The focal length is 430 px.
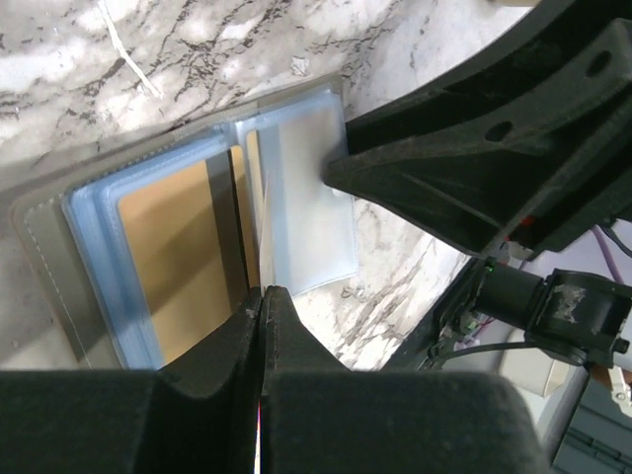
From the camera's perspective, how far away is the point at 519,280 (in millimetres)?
473

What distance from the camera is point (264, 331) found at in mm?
101

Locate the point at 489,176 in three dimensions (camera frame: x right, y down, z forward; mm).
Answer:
(66, -23, 169)

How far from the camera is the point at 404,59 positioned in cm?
25.2

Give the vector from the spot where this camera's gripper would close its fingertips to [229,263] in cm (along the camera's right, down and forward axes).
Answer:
(-1.9, -0.9, 3.0)

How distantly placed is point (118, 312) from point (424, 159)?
0.129 metres

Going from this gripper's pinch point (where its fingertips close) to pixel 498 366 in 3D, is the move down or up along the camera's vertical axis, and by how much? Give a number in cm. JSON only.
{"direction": "down", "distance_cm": 21.9}

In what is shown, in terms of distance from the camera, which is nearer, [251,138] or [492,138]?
[492,138]

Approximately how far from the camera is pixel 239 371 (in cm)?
7.7

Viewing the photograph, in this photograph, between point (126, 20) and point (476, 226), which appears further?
point (476, 226)

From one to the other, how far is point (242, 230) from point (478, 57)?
0.396 ft

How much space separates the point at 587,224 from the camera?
0.166 m

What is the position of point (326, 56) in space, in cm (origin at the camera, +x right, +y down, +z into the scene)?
(0.4, -8.4, 20.0)

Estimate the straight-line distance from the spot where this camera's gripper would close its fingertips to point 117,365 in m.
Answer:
0.063

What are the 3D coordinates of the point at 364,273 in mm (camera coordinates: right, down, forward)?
(33, 25, 300)

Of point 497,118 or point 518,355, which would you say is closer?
point 497,118

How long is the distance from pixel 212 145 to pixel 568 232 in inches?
5.51

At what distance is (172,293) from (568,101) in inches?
5.74

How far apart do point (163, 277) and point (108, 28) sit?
0.084 m

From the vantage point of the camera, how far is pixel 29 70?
0.362 feet

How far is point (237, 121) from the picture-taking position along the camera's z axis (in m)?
0.166

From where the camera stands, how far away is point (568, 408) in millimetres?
2358

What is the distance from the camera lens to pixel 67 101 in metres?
0.120

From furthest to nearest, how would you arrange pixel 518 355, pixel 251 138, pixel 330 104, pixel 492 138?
1. pixel 518 355
2. pixel 330 104
3. pixel 251 138
4. pixel 492 138

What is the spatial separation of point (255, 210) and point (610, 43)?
0.425ft

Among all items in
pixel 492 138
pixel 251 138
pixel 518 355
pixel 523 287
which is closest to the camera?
pixel 492 138

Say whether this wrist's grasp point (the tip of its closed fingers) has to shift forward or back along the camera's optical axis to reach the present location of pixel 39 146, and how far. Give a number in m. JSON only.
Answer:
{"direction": "back", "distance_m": 0.030}
